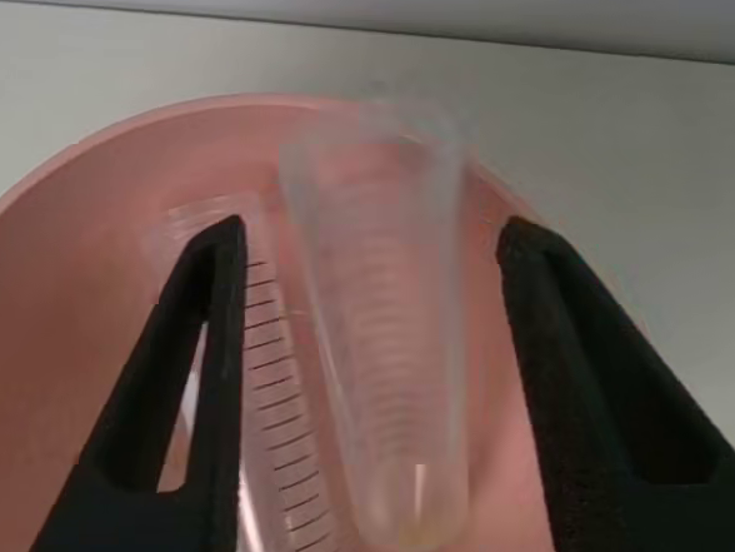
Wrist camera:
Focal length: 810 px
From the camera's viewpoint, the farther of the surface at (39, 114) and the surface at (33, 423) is the surface at (39, 114).
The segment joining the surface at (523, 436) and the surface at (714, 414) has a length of 3 inches.
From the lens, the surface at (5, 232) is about 7 inches away.
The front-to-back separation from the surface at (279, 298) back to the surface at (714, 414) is 2 inches.
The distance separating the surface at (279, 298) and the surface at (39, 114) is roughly 5 inches.
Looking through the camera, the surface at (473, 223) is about 7 inches away.
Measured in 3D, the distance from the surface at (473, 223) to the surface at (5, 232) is 4 inches.
